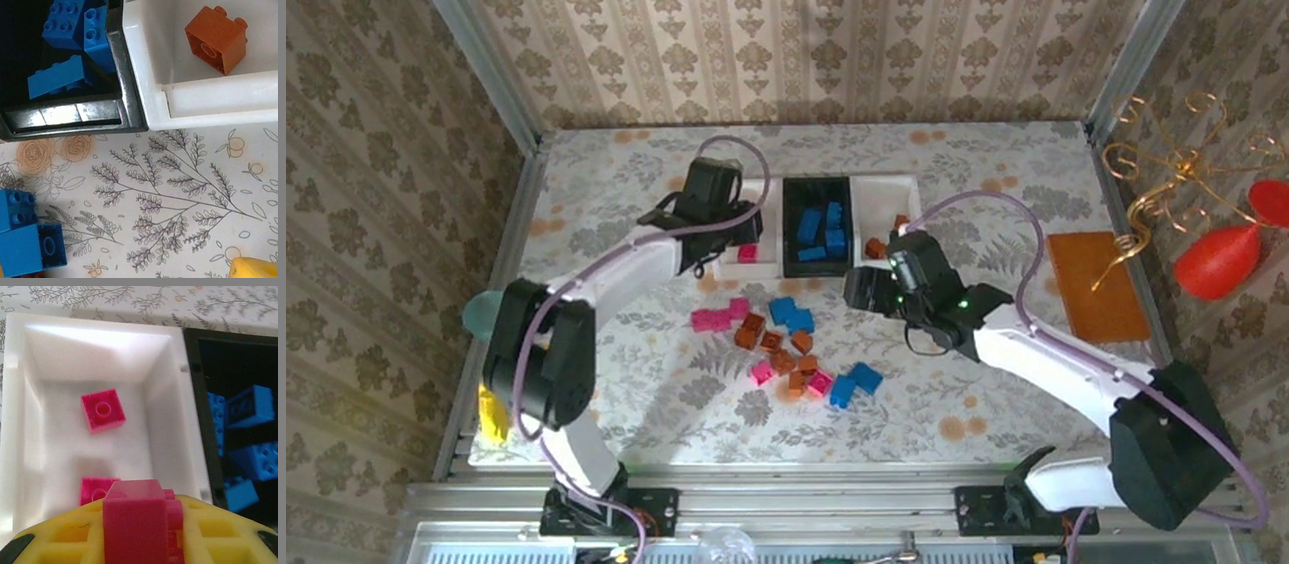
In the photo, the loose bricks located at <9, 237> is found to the left of the gripper.
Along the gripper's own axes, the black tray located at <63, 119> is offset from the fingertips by 3 cm to the left, 1 cm up and 14 cm forward.
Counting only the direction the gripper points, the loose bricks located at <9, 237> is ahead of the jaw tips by 11 cm.
